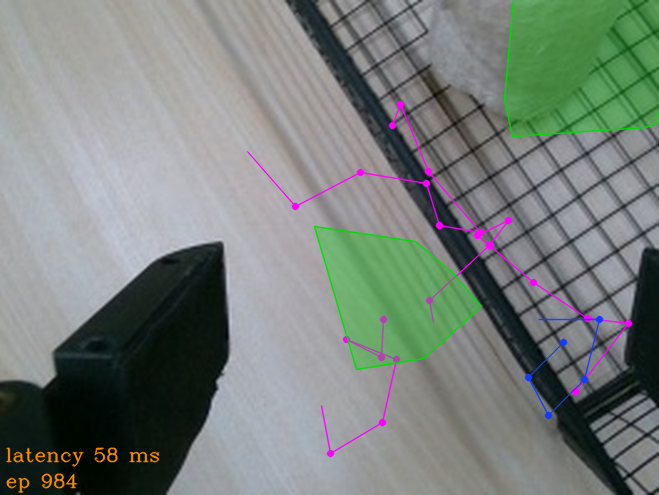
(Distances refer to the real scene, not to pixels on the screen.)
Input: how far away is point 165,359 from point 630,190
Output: 194 millimeters.
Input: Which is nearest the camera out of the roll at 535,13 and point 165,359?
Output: Point 165,359.
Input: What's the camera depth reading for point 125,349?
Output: 67 millimeters.
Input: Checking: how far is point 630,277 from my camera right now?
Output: 201 millimeters.
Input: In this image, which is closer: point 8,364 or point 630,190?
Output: Point 630,190.
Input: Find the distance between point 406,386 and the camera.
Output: 213 millimeters.
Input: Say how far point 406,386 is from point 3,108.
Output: 215 millimeters.
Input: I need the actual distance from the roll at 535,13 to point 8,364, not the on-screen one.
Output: 243 millimeters.
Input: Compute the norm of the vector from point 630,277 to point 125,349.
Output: 195 millimeters.
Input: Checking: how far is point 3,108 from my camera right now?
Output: 252 millimeters.
